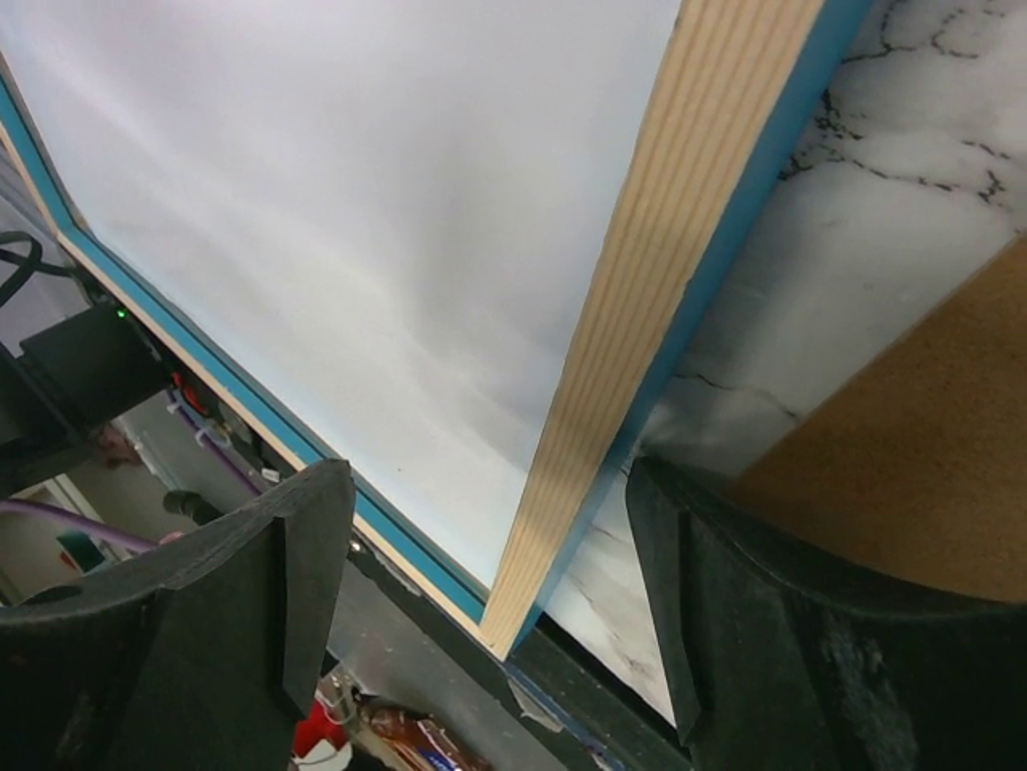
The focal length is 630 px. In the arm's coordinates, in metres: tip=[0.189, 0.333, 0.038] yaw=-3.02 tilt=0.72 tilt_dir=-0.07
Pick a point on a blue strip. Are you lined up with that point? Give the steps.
Blue strip: at (440, 574)
Where the gripper would land if it went straight down: (548, 422)
Error right in the image ≈ -0.046 m
Error up in the image ≈ -0.110 m
Image right, in the arm's axes = (cos(yaw), sin(yaw)) = (cos(-3.02), sin(-3.02)) = (-0.993, -0.121)
Image up, in the arm's axes = (-sin(yaw), cos(yaw)) = (0.121, -0.993)
Move = error right × image right + error up × image up = -0.046 × (-0.993, -0.121) + (-0.110) × (0.121, -0.993) = (0.032, 0.115) m
New position = tip + move = (0.189, 0.333) + (0.032, 0.115) = (0.221, 0.448) m
Distance to move = √(0.032² + 0.115²) = 0.119 m
Lined up (within 0.02 m)? 0.119 ≥ 0.02, so no
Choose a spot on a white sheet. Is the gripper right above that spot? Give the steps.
White sheet: at (369, 188)
Where the gripper would land if it went straight down: (548, 422)
Error right in the image ≈ -0.057 m
Error up in the image ≈ 0.047 m
Image right, in the arm's axes = (cos(yaw), sin(yaw)) = (cos(-3.02), sin(-3.02)) = (-0.993, -0.121)
Image up, in the arm's axes = (-sin(yaw), cos(yaw)) = (0.121, -0.993)
Move = error right × image right + error up × image up = -0.057 × (-0.993, -0.121) + 0.047 × (0.121, -0.993) = (0.062, -0.040) m
New position = tip + move = (0.189, 0.333) + (0.062, -0.040) = (0.251, 0.293) m
Distance to move = √(0.062² + (-0.040)²) = 0.074 m
Lined up (within 0.02 m)? 0.074 ≥ 0.02, so no
